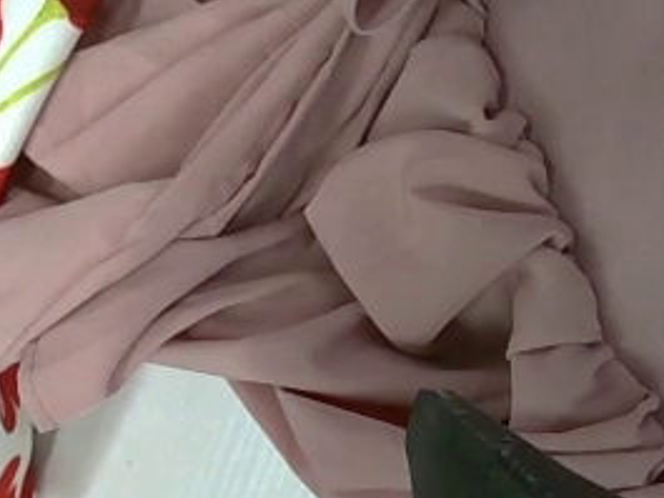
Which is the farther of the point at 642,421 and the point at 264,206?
the point at 264,206

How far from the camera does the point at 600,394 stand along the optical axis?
17.1 centimetres

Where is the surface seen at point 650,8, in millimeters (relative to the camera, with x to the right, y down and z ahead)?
(52, -39, 180)

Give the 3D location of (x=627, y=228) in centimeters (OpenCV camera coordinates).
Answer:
(5.2, -0.3, 18.4)

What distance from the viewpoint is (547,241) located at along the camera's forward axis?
0.590 feet

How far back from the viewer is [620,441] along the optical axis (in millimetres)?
168

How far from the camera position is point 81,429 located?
356mm

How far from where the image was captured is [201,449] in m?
0.334

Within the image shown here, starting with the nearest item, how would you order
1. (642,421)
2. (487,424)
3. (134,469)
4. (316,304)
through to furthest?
(487,424) → (642,421) → (316,304) → (134,469)

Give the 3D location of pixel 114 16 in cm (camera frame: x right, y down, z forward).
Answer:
(-5.5, -5.8, 25.0)

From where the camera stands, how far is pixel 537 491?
108 millimetres

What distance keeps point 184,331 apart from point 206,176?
0.039 meters

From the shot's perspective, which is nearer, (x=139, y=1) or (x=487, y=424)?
(x=487, y=424)

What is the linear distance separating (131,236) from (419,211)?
0.249ft

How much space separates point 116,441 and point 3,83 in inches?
6.05

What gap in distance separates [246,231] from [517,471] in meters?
0.123

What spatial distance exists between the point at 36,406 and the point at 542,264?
0.133 metres

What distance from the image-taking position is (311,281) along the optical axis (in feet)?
0.722

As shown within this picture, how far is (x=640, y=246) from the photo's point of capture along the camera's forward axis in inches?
7.23

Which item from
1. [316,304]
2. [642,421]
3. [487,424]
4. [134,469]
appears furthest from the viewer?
[134,469]

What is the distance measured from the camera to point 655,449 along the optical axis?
0.557 ft

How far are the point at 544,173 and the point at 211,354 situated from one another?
0.083m

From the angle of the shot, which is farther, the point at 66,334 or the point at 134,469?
the point at 134,469
